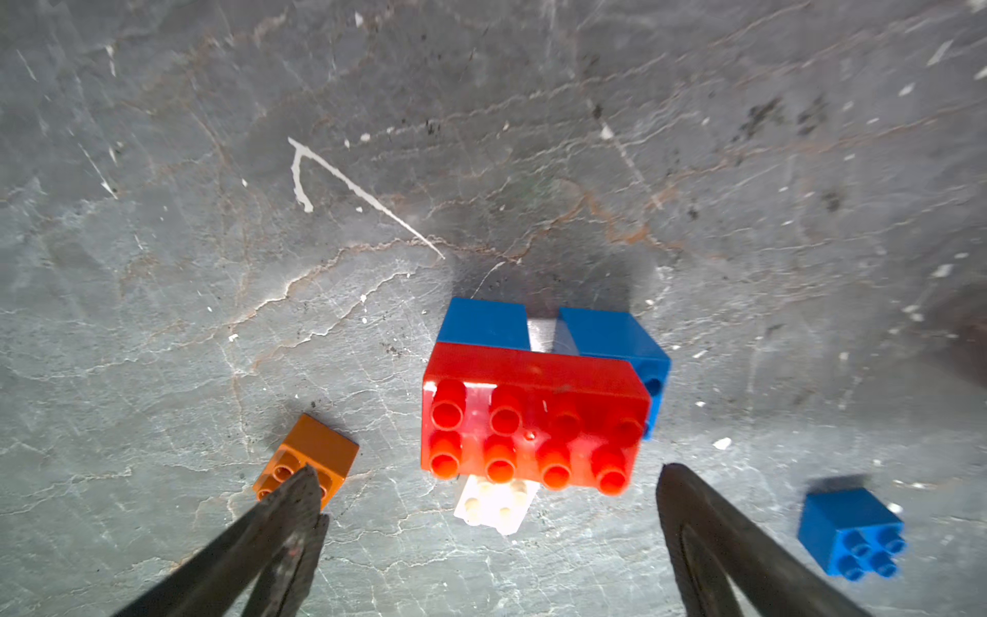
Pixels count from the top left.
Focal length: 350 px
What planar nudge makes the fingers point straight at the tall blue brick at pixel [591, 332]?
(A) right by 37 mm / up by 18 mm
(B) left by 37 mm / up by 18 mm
A
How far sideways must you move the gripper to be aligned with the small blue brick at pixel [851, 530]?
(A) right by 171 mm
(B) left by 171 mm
A
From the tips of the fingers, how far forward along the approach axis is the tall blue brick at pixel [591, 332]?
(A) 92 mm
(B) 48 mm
B
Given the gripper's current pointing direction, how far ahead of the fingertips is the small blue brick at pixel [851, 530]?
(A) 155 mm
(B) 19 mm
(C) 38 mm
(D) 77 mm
C
